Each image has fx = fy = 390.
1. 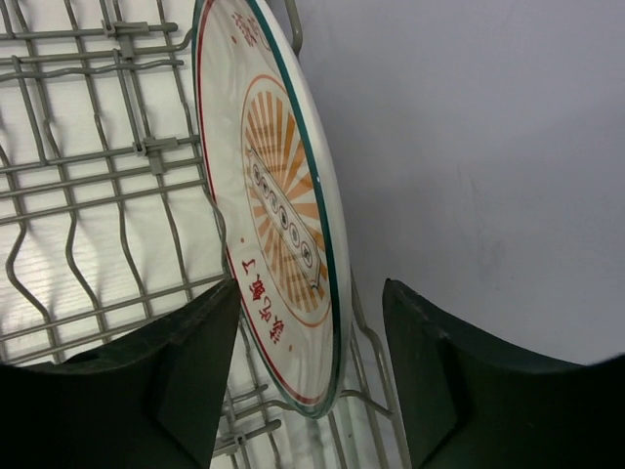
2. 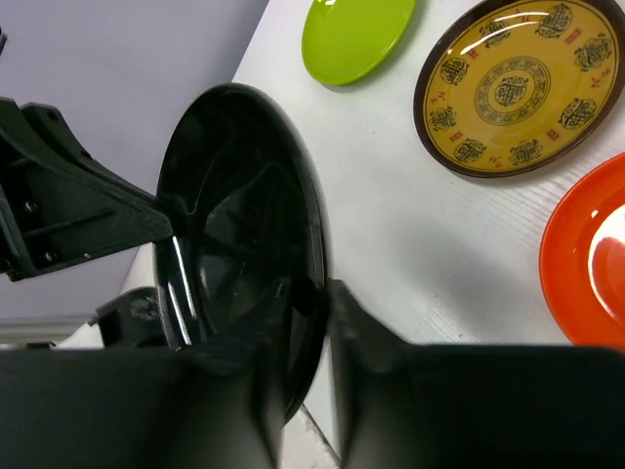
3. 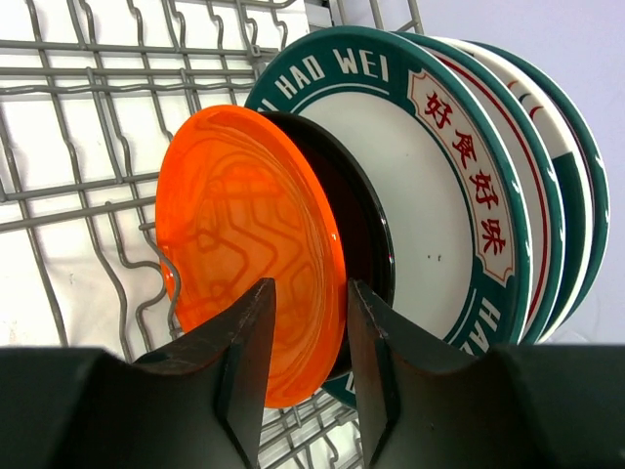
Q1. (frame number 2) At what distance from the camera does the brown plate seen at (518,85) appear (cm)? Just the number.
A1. 29.3

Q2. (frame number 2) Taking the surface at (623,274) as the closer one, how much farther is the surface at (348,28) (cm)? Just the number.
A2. 18.8

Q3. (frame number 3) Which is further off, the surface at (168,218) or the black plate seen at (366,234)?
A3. surface at (168,218)

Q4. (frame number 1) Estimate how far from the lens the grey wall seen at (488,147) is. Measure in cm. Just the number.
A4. 16.3

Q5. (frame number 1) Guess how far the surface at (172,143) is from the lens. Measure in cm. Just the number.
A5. 27.1

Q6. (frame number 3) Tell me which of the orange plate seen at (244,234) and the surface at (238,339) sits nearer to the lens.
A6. surface at (238,339)

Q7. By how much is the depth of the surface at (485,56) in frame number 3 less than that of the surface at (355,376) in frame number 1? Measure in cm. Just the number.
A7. 10.0

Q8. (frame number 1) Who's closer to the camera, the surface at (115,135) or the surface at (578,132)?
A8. surface at (578,132)

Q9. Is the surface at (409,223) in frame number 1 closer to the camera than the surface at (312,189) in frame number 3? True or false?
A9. False.

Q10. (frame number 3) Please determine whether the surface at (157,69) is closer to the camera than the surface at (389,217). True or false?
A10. False.

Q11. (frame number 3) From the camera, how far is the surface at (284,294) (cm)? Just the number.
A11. 19.2

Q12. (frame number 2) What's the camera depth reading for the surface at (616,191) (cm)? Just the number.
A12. 24.0

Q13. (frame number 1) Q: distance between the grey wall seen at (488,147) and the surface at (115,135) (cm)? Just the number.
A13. 23.4

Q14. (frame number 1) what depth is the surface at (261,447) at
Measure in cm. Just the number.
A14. 27.9

